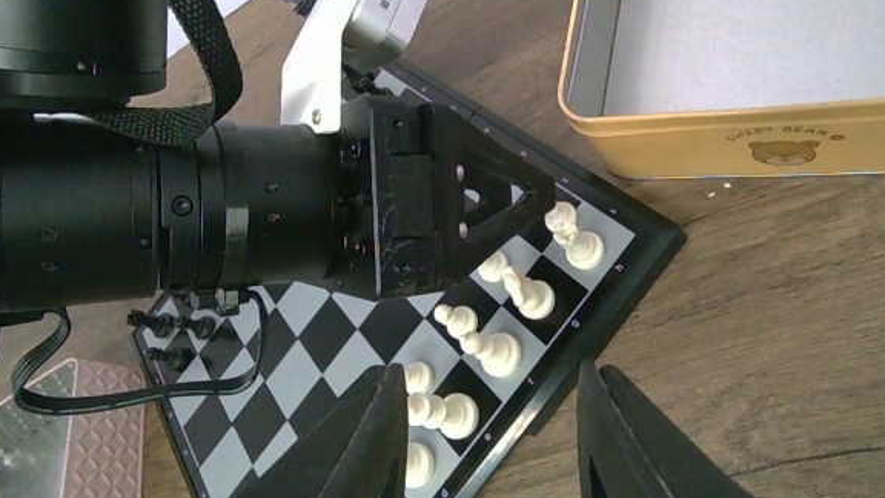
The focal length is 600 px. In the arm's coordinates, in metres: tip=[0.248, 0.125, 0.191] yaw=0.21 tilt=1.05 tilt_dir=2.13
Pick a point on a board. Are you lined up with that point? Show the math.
Board: at (328, 337)
Going straight down, the gripper lands at: (729, 476)
Gap right in the image ~ -0.198 m
Gap up in the image ~ 0.076 m
Image right, in the arm's axes = (cos(yaw), sin(yaw)) = (cos(0.21), sin(0.21)) = (0.978, 0.208)
Image up, in the arm's axes = (-sin(yaw), cos(yaw)) = (-0.208, 0.978)
Move = gap right * image right + gap up * image up = -0.198 * (0.978, 0.208) + 0.076 * (-0.208, 0.978) = (-0.209, 0.033) m
New position = tip + move = (0.248, 0.125) + (-0.209, 0.033) = (0.039, 0.158) m
Length of the move = sqrt((-0.209)**2 + 0.033**2) = 0.212 m
Lined up (within 0.02 m)? 0.212 >= 0.02, so no
